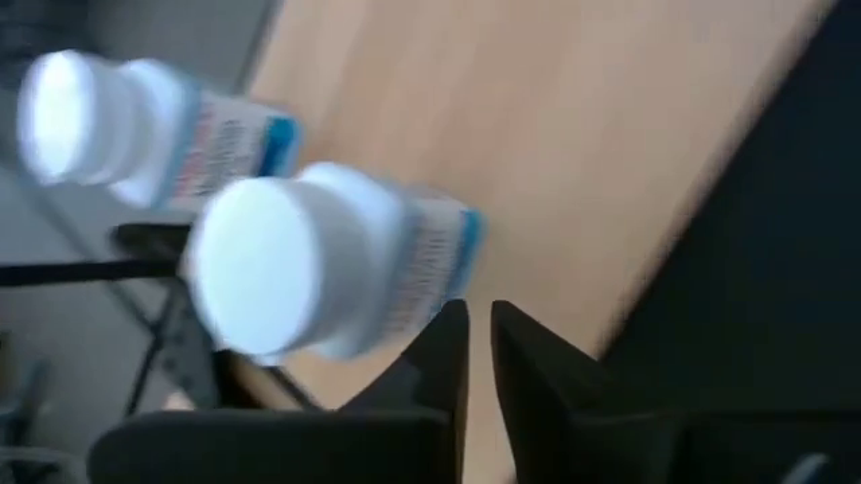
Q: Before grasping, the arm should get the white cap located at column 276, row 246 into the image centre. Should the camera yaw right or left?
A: Left.
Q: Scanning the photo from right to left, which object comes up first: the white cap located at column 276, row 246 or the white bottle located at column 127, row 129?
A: The white cap.
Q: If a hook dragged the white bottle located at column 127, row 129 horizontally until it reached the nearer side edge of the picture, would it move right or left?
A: Left.
